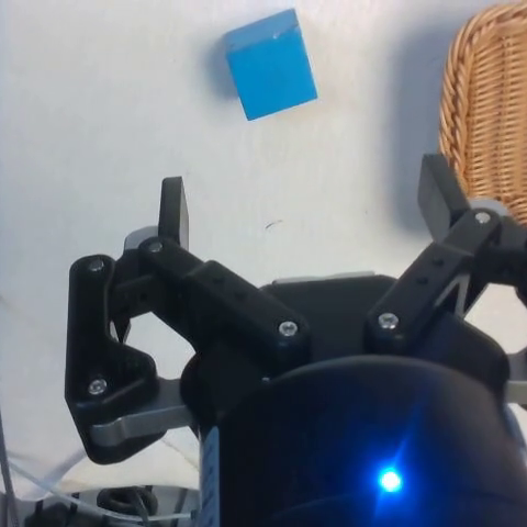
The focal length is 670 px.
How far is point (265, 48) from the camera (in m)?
0.429
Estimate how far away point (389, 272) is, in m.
0.586
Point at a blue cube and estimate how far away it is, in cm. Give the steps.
Position in the image: (271, 65)
Edge pixels: (255, 21), (285, 109)
Size in pixels = sqrt((285 - 255)^2 + (109 - 21)^2) = 93 px
True size: about 6.5 cm
Distance = focal length * true size / size in pixels = 670 * 6.5 / 93 = 46.8 cm
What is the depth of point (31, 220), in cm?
56.4
